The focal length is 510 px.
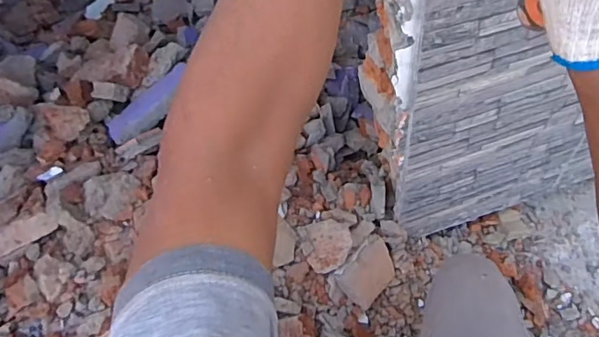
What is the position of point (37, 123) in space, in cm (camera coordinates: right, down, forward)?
(-49.0, -8.4, 105.9)

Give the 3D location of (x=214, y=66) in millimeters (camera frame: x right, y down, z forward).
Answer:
(-45, -56, 293)

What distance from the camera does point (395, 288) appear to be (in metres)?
0.96

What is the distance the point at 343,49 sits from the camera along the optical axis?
135.4 cm

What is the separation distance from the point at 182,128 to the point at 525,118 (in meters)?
0.70

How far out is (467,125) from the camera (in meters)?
0.78

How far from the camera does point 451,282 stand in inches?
30.61

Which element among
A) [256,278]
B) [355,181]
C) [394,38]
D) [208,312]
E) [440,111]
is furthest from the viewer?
[355,181]

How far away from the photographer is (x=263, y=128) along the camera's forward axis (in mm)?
307

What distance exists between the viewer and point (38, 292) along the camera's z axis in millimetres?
857

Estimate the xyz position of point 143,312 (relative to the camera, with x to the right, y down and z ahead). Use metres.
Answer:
(-0.069, 0.065, 0.242)

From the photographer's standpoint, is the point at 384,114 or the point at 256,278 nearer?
the point at 256,278

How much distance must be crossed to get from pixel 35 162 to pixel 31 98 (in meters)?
0.23

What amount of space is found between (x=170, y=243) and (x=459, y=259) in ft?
2.06

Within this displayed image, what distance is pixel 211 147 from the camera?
28.9cm

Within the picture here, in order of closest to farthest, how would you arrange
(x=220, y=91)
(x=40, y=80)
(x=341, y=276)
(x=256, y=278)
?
(x=256, y=278) → (x=220, y=91) → (x=341, y=276) → (x=40, y=80)

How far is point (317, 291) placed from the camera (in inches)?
35.53

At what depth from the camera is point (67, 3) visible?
1550 mm

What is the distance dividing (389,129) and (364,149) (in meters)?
0.34

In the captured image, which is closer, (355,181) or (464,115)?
(464,115)

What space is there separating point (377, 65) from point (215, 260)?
1.747 feet

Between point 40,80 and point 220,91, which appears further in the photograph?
point 40,80

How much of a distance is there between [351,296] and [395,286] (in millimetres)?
106
